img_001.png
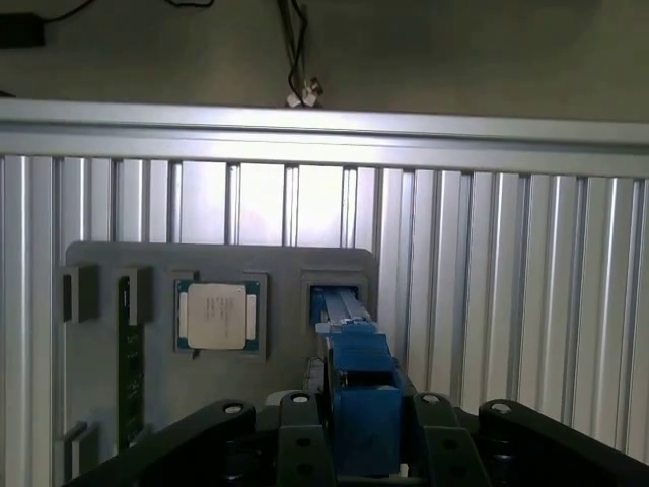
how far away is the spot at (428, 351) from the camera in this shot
Roughly 277 mm from the viewpoint.

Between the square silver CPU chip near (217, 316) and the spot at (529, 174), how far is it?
Approximately 231 mm.

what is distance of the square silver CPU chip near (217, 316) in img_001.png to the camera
253 mm from the camera.

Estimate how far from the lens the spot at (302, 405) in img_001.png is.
Approximately 103 mm.

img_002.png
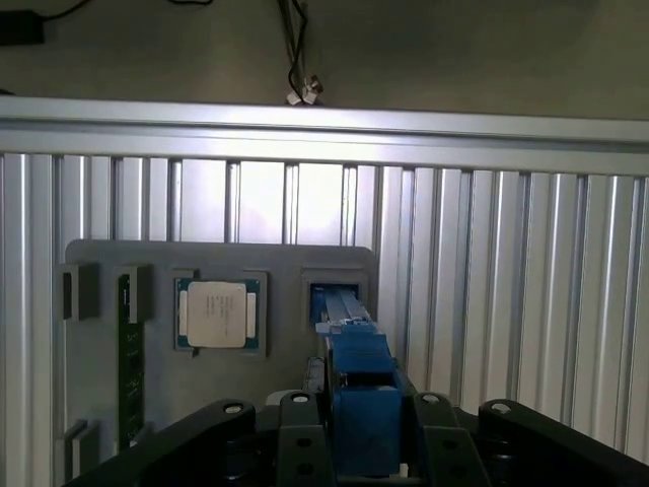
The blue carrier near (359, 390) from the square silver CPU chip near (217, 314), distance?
163 mm

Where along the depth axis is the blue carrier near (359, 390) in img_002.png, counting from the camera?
About 110 mm from the camera.

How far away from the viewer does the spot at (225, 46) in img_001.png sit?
The camera is 1081 mm from the spot at (225, 46) in img_001.png.

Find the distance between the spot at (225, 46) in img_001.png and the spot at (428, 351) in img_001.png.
roughly 1072 mm

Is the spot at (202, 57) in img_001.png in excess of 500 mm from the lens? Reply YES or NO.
YES

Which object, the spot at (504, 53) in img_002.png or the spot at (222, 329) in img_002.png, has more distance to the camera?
The spot at (504, 53) in img_002.png is further.

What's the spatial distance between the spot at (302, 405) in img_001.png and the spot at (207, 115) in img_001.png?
approx 221 mm

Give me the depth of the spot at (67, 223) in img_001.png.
Somewhere near 269 mm.

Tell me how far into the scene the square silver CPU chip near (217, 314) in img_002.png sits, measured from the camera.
About 253 mm from the camera.

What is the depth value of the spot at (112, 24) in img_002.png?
1071 mm.

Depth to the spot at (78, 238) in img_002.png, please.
About 263 mm.

